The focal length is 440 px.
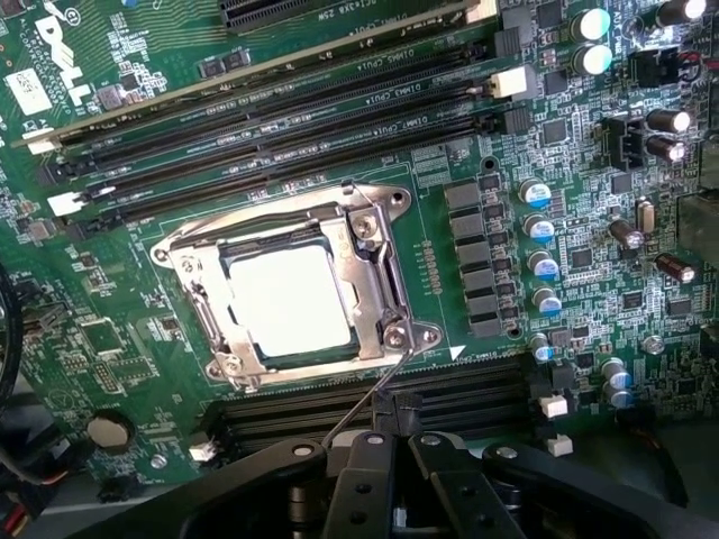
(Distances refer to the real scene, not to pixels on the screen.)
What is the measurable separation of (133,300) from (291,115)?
0.338ft

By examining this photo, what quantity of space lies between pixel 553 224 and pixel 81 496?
0.267 m

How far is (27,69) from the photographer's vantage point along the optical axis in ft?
0.486

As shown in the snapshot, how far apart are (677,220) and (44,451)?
0.932 ft

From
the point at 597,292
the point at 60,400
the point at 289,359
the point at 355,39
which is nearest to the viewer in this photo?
the point at 355,39

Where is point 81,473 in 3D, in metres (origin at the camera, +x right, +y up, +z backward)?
(-0.153, -0.109, -0.240)

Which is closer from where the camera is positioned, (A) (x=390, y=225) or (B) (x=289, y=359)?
(A) (x=390, y=225)

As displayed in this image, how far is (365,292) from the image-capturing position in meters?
0.161

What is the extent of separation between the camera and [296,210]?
157mm

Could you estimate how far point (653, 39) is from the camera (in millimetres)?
128

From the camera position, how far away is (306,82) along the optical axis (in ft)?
0.457

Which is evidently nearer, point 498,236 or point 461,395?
point 498,236

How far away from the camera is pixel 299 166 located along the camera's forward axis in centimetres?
15.0

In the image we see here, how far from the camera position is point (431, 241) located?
6.26 inches

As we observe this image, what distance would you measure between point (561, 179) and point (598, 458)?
4.58 inches

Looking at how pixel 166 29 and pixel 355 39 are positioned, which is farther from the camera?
pixel 166 29

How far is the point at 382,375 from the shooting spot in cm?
18.5

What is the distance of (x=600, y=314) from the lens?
16.5 cm

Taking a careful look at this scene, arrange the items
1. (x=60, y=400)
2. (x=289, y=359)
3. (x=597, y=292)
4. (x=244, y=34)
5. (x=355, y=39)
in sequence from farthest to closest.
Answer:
(x=60, y=400) > (x=289, y=359) > (x=597, y=292) > (x=244, y=34) > (x=355, y=39)

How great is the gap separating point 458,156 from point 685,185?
7.5 cm

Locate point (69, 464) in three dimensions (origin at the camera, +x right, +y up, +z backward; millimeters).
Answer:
(-139, -91, -209)

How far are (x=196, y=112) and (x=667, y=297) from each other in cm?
17.9

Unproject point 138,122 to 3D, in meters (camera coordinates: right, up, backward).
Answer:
(-0.075, 0.051, -0.149)
